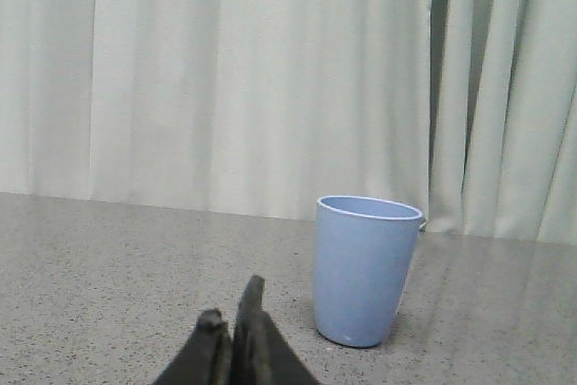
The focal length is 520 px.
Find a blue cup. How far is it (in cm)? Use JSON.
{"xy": [367, 236], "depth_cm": 36.3}
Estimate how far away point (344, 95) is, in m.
0.755
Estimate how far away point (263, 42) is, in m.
0.745
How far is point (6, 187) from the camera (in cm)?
79.5
